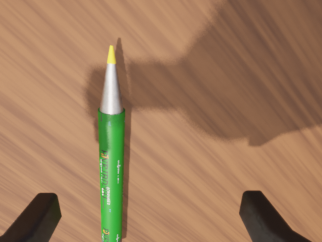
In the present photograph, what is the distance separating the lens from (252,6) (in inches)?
4.05

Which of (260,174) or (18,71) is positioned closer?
(18,71)

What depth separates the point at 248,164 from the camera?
0.459 feet

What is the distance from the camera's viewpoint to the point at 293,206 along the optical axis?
0.15 meters

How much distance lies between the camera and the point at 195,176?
14.4cm

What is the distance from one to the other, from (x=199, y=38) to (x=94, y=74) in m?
0.06

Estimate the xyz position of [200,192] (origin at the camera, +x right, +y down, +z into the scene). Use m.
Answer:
(0.027, 0.050, 0.149)

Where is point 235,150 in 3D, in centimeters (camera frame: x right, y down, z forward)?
(4.7, 1.9, 13.5)

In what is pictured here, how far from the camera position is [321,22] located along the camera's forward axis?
10.6 centimetres

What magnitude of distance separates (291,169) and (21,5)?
7.08 inches

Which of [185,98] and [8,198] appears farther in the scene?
[8,198]

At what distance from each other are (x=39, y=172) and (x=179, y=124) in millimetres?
98

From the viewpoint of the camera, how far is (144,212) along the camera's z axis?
0.514 ft

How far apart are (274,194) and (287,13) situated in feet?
0.38

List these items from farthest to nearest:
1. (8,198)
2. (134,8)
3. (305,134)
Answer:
(8,198), (305,134), (134,8)

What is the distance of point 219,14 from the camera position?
0.342 feet

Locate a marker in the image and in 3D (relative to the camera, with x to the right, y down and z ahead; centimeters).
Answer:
[111, 153], at (-2.8, 1.8, 11.9)

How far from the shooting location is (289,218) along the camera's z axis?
15.9 centimetres
